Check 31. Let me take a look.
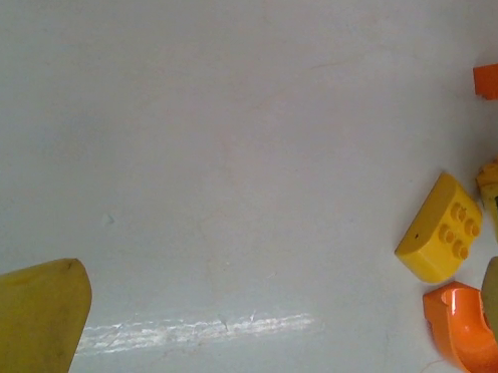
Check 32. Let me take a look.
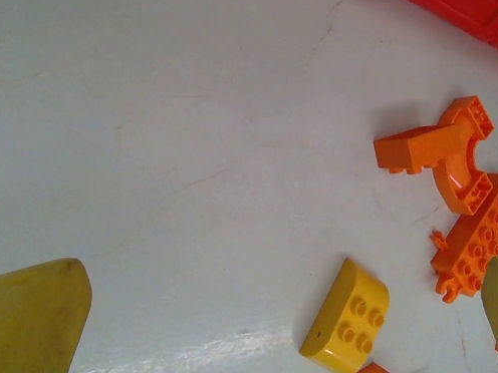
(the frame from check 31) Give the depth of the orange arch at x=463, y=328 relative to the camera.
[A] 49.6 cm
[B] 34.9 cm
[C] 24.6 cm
[C]
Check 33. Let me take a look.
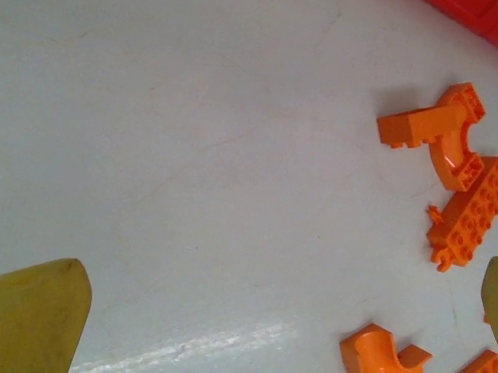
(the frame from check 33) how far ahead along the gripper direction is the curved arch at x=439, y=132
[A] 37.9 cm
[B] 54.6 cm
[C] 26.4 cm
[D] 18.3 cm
[D]
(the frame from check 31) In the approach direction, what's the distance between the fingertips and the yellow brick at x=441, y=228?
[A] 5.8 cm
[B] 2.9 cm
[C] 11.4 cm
[C]
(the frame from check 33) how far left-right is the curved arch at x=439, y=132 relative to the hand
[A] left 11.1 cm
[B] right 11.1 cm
[B]
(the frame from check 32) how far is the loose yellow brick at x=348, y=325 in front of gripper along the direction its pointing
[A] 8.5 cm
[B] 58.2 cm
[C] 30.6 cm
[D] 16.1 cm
[A]
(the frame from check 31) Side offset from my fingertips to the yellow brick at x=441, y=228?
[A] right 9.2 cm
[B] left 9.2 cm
[A]
